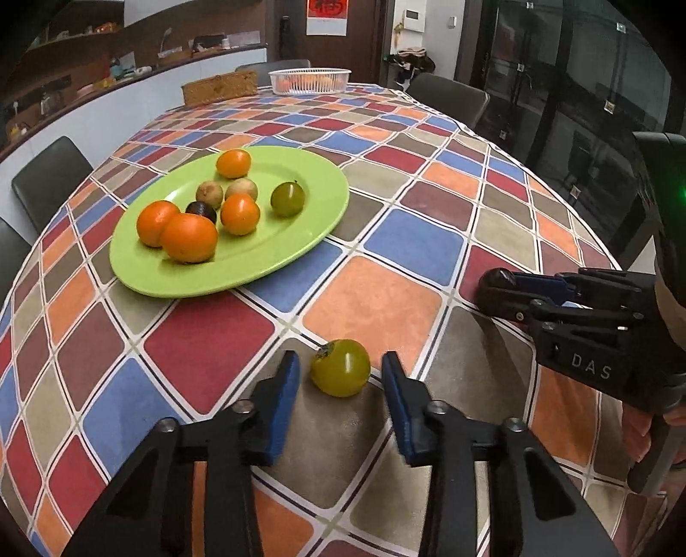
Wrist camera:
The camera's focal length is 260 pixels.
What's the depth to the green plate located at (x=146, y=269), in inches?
Maybe 5.9 inches.
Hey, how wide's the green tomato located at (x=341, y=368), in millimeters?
The green tomato located at (x=341, y=368): about 27 millimeters.
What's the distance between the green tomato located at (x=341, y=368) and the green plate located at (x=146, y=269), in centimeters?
I'd say 15.1 centimeters.
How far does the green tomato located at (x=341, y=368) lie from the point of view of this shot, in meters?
The green tomato located at (x=341, y=368) sits about 0.111 meters away.
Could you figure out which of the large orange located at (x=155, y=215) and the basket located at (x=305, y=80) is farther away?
The basket lies farther out.
